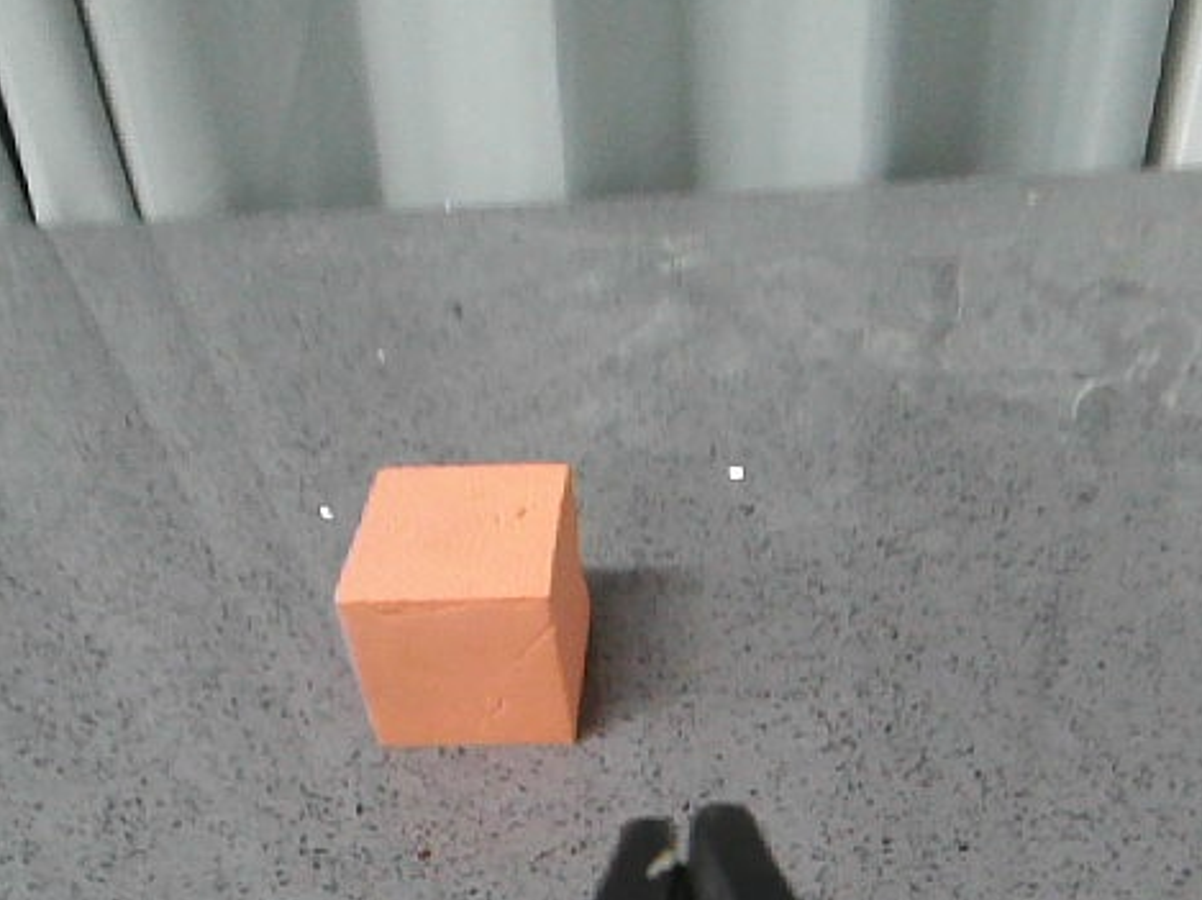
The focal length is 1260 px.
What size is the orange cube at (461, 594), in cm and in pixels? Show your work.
True size: about 8.3 cm
Edges: (459, 468), (465, 742)
Apparent size = sqrt((465 - 459)^2 + (742 - 468)^2) = 274 px
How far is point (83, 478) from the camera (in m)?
0.498
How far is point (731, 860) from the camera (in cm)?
10.1
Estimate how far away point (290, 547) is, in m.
0.459
